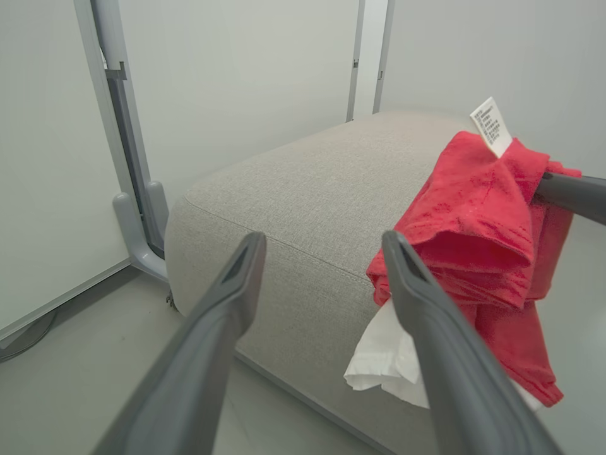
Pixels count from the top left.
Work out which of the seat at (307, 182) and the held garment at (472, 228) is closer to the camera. the held garment
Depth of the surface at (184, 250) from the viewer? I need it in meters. 0.490 m
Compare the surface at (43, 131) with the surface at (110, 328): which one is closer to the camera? the surface at (43, 131)
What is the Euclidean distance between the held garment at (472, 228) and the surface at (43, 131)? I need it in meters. 0.695 m
